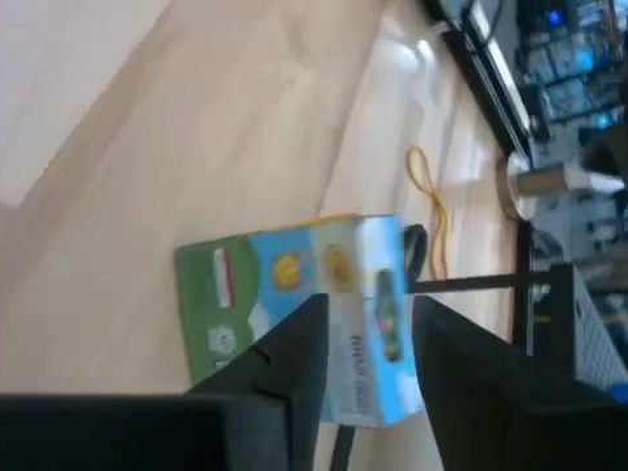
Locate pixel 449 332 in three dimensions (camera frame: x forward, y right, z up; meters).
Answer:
(0.080, 0.026, -0.019)

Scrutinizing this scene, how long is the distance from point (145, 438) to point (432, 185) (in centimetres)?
40.4

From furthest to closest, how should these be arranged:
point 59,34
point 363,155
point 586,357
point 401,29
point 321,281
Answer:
1. point 401,29
2. point 363,155
3. point 586,357
4. point 59,34
5. point 321,281

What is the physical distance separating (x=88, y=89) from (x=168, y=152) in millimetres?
40

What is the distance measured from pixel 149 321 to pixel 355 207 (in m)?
0.17

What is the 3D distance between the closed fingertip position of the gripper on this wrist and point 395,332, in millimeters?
38

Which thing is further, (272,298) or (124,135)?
(124,135)

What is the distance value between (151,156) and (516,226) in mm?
562

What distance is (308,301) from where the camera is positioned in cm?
9.8

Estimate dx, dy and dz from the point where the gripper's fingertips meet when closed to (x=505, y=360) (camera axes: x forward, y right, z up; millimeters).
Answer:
(-41, 15, -1)

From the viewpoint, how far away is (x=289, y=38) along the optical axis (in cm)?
27.7

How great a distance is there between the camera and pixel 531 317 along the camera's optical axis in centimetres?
54.9

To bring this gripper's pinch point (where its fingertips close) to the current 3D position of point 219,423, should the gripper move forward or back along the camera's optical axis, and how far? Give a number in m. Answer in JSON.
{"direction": "back", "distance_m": 0.073}

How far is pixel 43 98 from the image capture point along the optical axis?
16.4 cm

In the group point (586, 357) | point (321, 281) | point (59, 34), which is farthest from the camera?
point (586, 357)

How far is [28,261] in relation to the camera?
15.3 cm

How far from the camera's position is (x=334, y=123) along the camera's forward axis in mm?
303

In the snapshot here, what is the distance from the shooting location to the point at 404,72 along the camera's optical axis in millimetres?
400

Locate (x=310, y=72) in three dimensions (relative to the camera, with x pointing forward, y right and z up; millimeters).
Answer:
(289, -2, 111)

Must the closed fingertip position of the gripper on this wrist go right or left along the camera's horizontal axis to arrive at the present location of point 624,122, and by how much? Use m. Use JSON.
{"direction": "right", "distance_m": 0.125}

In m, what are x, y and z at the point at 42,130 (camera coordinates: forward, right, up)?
(0.162, -0.101, 0.039)

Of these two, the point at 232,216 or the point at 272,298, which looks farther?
the point at 232,216

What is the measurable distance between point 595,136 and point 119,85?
24.9 cm

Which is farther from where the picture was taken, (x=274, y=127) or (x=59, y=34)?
(x=274, y=127)

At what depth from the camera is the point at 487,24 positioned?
0.58 meters

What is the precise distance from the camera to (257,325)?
0.16 metres

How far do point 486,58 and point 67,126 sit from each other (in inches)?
21.38
